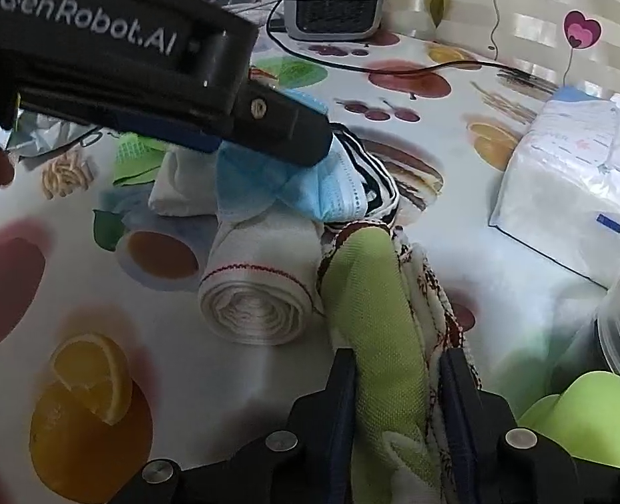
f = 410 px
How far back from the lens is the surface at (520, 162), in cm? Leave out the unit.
18.3
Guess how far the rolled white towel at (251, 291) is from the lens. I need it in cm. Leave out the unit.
14.4
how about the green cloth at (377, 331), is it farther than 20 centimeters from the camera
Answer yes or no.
no
